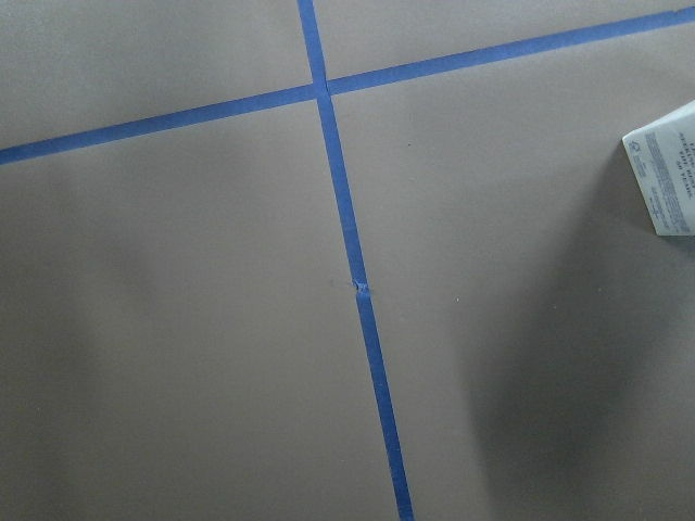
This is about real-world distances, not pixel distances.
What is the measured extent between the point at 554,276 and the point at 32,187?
0.354m

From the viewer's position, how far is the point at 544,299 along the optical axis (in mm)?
336

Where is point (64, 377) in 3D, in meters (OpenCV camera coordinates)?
(-0.194, 0.078, 0.346)

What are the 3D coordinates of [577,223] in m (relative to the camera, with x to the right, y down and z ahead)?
(0.151, -0.027, 0.333)

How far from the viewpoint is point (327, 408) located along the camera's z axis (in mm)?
344

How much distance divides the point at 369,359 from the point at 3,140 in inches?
11.25

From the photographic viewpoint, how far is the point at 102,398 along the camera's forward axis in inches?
13.63

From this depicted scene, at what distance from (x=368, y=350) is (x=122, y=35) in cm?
26.4

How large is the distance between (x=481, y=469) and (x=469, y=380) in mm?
63

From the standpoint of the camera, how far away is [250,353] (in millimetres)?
342

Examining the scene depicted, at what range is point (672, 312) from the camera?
13.20 inches

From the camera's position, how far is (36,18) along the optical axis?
1.082ft

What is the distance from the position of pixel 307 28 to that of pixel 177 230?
0.517ft

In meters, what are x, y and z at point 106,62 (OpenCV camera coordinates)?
(-0.158, -0.132, 0.331)

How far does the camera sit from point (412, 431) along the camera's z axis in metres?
0.344

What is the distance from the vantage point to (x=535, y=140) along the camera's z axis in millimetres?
329

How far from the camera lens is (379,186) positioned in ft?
1.094

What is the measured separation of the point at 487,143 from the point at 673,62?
0.130m
